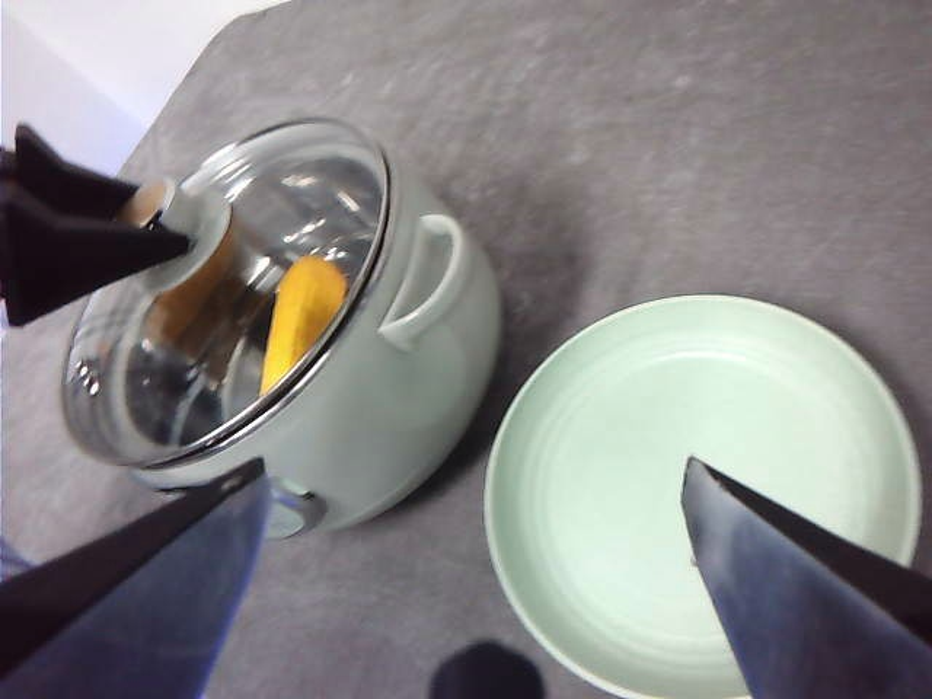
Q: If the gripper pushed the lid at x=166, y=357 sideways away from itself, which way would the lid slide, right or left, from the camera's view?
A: left
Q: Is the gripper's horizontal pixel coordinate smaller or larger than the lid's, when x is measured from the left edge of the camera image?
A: larger
